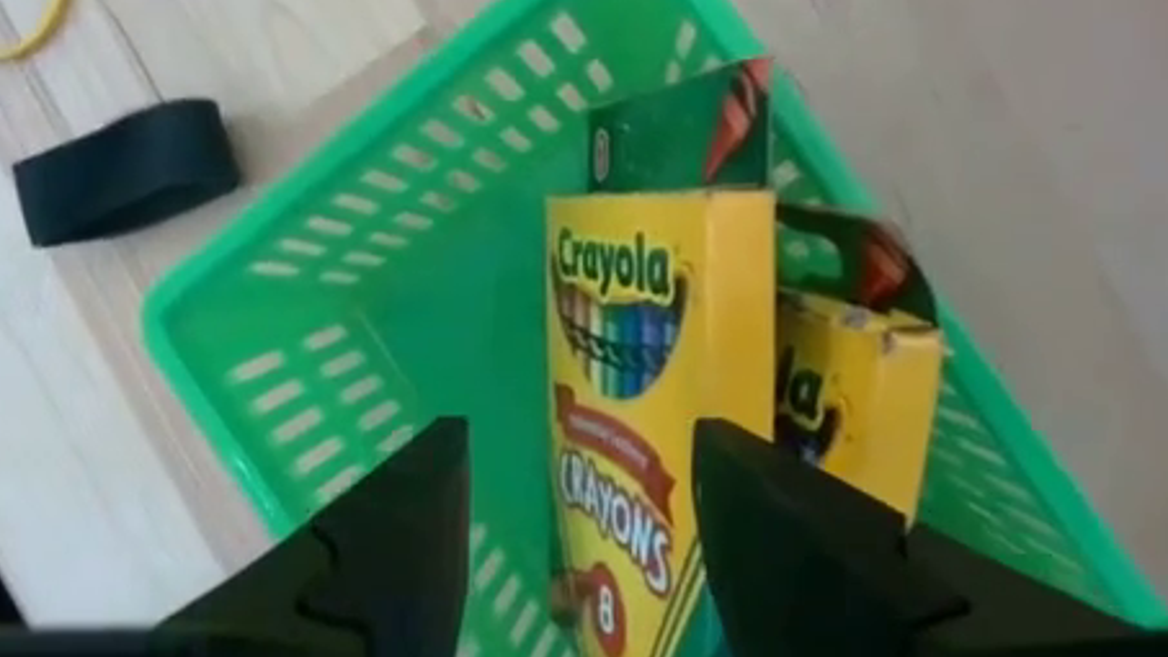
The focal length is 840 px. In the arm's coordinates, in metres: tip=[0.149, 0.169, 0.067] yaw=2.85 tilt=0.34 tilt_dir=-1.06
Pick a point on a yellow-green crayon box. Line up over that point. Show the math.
Yellow-green crayon box: at (661, 256)
Spot straight below the gripper: (623, 400)
Gap right in the picture: about 0.006 m
Gap up in the picture: about 0.024 m
Picture right, in the arm's axes = (cos(yaw), sin(yaw)) = (cos(2.85), sin(2.85)) = (-0.958, 0.287)
Picture up, in the arm's axes = (-sin(yaw), cos(yaw)) = (-0.287, -0.958)
Move = gap right * picture right + gap up * picture up = 0.006 * (-0.958, 0.287) + 0.024 * (-0.287, -0.958) = (-0.013, -0.021) m
Goal = tip + move = (0.149, 0.169) + (-0.013, -0.021) = (0.136, 0.148) m
Distance to move = sqrt((-0.013)^2 + (-0.021)^2) = 0.025 m
Lined up already (within 0.02 m)? 0.025 >= 0.02, so no
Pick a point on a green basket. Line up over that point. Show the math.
Green basket: at (346, 325)
Spot straight below the gripper: (623, 400)
Gap right in the picture: about -0.067 m
Gap up in the picture: about 0.005 m
Picture right, in the arm's axes = (cos(yaw), sin(yaw)) = (cos(2.85), sin(2.85)) = (-0.958, 0.287)
Picture up, in the arm's axes = (-sin(yaw), cos(yaw)) = (-0.287, -0.958)
Move = gap right * picture right + gap up * picture up = -0.067 * (-0.958, 0.287) + 0.005 * (-0.287, -0.958) = (0.063, -0.024) m
Goal = tip + move = (0.149, 0.169) + (0.063, -0.024) = (0.212, 0.145) m
Distance to move = sqrt(0.063^2 + (-0.024)^2) = 0.067 m
Lined up already (within 0.02 m)? 0.067 >= 0.02, so no
